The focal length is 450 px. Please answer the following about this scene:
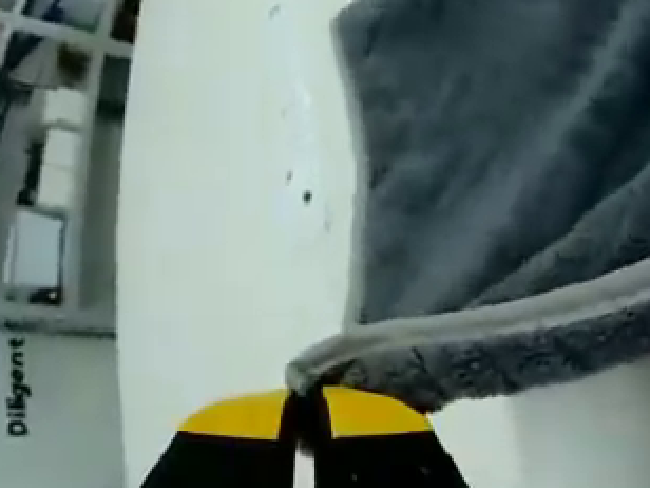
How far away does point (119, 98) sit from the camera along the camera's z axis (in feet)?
8.64

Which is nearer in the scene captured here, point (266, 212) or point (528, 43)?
point (528, 43)

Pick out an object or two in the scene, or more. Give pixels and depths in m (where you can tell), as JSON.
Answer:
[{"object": "white table", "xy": [226, 195], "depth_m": 0.460}, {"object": "grey towel", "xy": [606, 47]}]

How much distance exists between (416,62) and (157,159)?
53.5 centimetres

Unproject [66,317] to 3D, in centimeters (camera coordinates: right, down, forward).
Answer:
(-108.3, 34.3, 165.6)

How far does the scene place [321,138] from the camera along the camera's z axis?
0.34 metres

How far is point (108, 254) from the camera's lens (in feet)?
7.63

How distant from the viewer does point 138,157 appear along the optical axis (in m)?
0.76

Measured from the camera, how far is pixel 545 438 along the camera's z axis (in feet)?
0.61

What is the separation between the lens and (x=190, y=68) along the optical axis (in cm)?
60.1

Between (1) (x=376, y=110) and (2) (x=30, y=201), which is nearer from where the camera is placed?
(1) (x=376, y=110)

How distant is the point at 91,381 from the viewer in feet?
6.91

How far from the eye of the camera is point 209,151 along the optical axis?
1.662 ft

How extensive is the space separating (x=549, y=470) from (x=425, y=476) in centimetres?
16.2

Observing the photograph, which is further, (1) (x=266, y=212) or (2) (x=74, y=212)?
(2) (x=74, y=212)

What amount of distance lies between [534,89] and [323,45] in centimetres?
21.3

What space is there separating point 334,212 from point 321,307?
0.230ft

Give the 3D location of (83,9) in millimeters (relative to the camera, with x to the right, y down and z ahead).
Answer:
(-1591, -1510, 2334)
